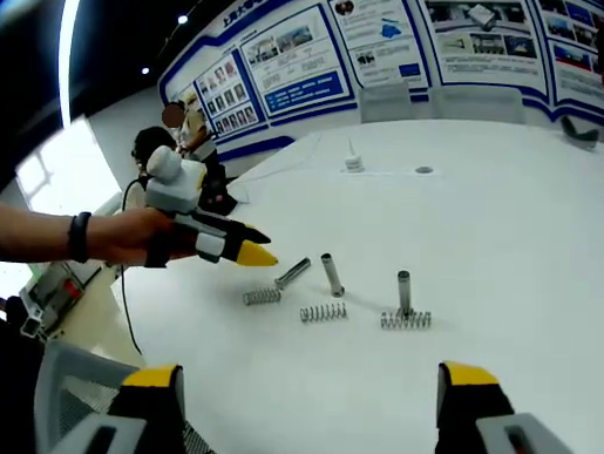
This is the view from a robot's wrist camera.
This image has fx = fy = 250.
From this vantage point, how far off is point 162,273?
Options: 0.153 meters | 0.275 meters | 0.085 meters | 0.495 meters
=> 0.495 meters
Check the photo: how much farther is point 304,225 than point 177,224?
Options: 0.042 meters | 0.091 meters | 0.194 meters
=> 0.194 meters
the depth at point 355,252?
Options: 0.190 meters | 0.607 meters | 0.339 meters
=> 0.339 meters
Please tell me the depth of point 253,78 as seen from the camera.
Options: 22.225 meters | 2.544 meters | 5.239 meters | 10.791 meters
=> 2.544 meters
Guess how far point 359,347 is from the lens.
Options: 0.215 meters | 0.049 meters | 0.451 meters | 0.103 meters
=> 0.215 meters
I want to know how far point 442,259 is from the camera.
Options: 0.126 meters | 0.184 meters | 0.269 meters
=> 0.269 meters
